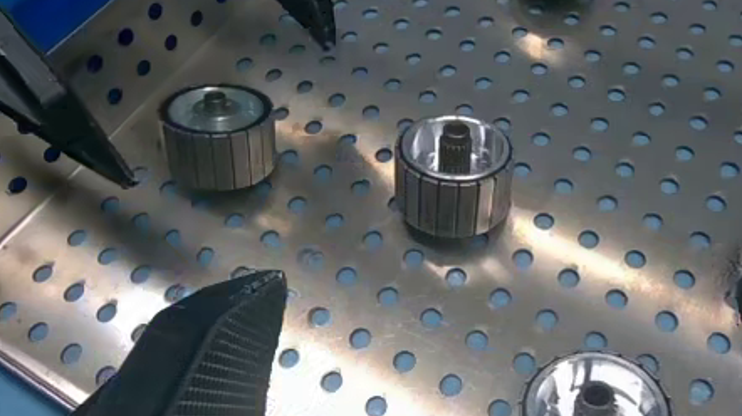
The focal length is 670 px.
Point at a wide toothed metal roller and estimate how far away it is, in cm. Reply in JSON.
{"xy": [217, 124], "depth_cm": 22.7}
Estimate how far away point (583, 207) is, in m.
0.236
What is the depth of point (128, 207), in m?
0.240
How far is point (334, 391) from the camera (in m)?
0.202
